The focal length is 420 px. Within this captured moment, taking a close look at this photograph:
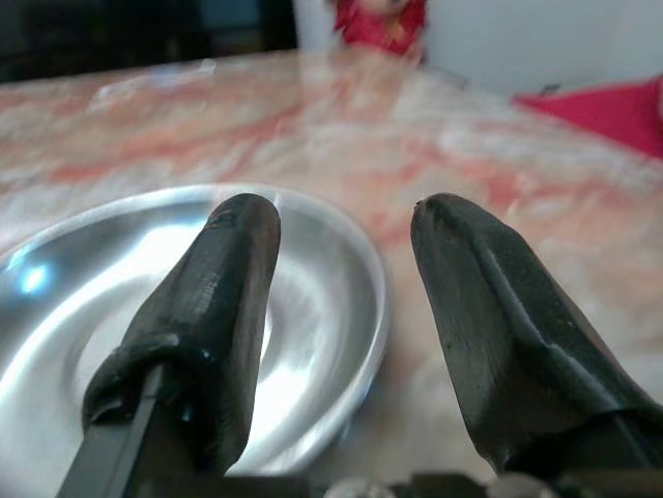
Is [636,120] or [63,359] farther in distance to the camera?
[636,120]

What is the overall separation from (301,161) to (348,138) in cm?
6.0

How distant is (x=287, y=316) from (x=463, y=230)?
5.06 inches

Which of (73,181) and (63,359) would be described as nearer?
(63,359)

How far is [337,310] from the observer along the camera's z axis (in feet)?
0.610

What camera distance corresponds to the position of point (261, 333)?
79 mm

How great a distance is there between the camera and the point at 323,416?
14.2cm

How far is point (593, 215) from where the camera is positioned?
25.1cm

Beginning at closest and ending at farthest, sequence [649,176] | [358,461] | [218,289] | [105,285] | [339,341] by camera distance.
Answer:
[218,289]
[358,461]
[339,341]
[105,285]
[649,176]

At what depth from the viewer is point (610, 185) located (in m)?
0.278

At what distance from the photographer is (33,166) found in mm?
404

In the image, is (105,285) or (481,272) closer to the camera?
(481,272)

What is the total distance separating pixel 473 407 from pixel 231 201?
0.062 meters

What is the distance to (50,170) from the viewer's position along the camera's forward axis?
0.392 metres

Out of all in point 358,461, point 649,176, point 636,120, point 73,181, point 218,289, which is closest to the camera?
point 218,289

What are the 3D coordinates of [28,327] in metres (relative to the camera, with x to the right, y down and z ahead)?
(-0.139, 0.039, 0.192)

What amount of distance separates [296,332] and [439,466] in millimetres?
77

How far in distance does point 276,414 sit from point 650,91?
103.1 centimetres

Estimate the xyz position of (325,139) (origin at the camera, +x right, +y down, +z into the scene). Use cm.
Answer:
(-0.4, -9.9, 39.9)

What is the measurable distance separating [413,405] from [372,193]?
17.3cm

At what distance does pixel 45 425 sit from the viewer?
0.518ft

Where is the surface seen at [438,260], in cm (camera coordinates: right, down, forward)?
(2.2, 0.4, 8.5)

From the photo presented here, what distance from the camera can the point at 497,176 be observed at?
0.302 m
